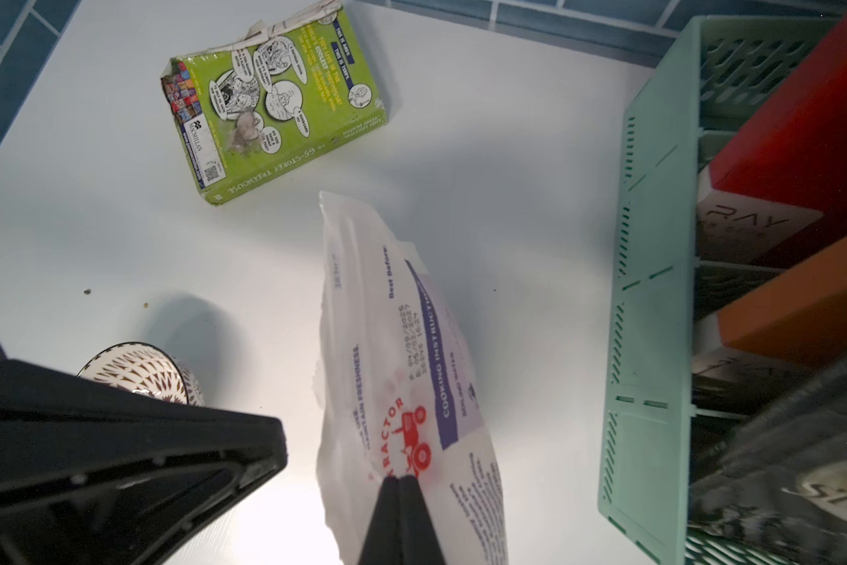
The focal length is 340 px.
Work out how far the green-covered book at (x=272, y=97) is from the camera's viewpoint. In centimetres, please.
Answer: around 31.7 cm
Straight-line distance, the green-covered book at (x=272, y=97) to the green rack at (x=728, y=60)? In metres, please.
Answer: around 0.369 m
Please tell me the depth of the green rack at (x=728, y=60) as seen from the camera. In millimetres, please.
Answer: around 251 mm
